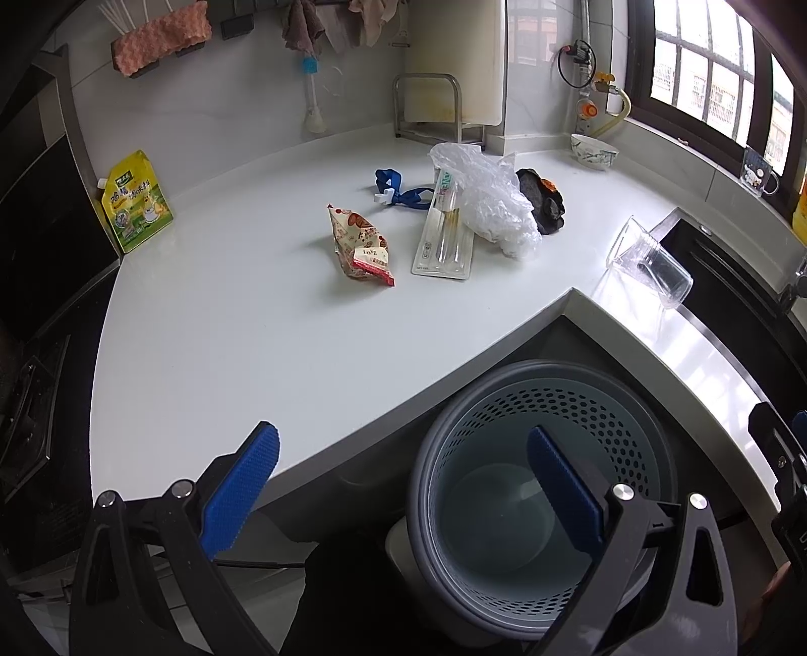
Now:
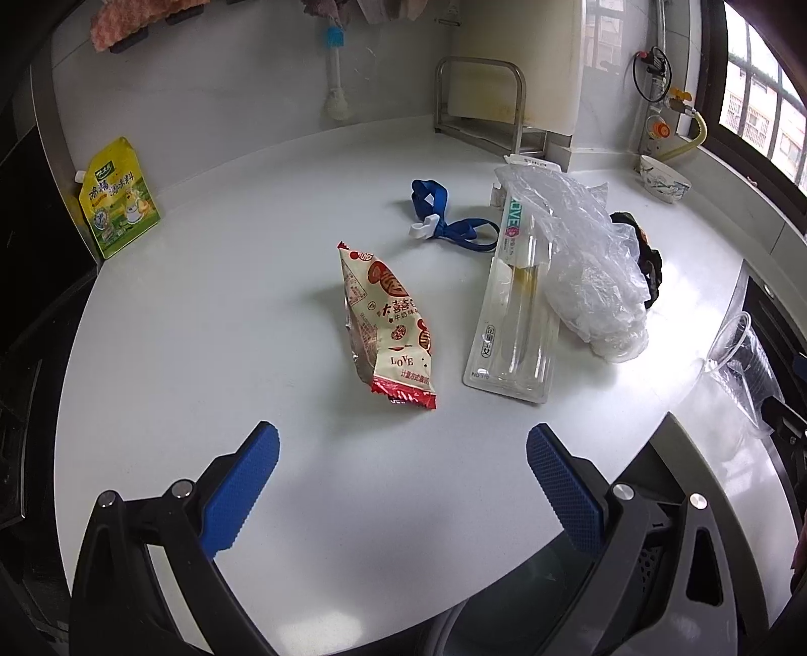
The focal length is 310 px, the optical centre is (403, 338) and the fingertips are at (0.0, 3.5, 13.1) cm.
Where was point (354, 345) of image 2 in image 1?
[341, 261]
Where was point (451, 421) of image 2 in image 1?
[404, 291]
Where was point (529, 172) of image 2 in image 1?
[443, 147]
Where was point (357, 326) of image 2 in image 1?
[342, 251]
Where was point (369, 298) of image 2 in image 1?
[349, 235]
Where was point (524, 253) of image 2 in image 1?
[450, 202]
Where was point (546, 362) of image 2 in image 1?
[465, 256]
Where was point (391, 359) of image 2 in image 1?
[363, 251]
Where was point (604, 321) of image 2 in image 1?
[497, 223]
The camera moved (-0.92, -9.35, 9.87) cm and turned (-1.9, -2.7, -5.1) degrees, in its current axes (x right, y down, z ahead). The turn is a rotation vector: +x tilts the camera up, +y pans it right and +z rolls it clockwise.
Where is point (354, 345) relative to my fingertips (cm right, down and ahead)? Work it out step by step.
Match in image 1: (341, 261)
Lens distortion: small
Without the rotation = (341, 261) rotated by (1.9, 2.7, 5.1) degrees = (363, 246)
Disparity in y = 246 - 345 = -99 px
Pixels from centre = 246 - 338 = -92 px
Depth = (focal length · move down - pixels from centre · move ahead) / disparity = (310 · (-9.35) - (-92) · 9.87) / (-99) = (-2898.5 - (-908.04)) / (-99) = -1990.46 / (-99) = 20.1 cm
Right of the camera = (x - centre x) · depth / focal length = (354 - 403) · 20.1 / 310 = -3.2 cm
Down from the camera = (y - centre y) · depth / focal length = (345 - 338) · 20.1 / 310 = 0.5 cm
Offset = (right, down, depth) - fingertips = (-3.2, 0.5, 20.1) - (0.0, 3.5, 13.1) = (-3.2, -3.0, 7.0) cm
Between the fingers? no
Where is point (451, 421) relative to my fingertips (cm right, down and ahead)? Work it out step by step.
Match in image 1: (404, 291)
Lens distortion: small
Without the rotation = (404, 291) rotated by (1.9, 2.7, 5.1) degrees = (423, 281)
Disparity in y = 281 - 421 = -140 px
Pixels from centre = 281 - 338 = -57 px
Depth = (focal length · move down - pixels from centre · move ahead) / disparity = (310 · (-9.35) - (-57) · 9.87) / (-140) = (-2898.5 - (-562.59)) / (-140) = -2335.91 / (-140) = 16.7 cm
Right of the camera ≈ 2.7 cm
Down from the camera ≈ 4.6 cm
Offset = (right, down, depth) - fingertips = (2.7, 4.6, 16.7) - (0.0, 3.5, 13.1) = (2.7, 1.1, 3.6) cm
Between the fingers? no
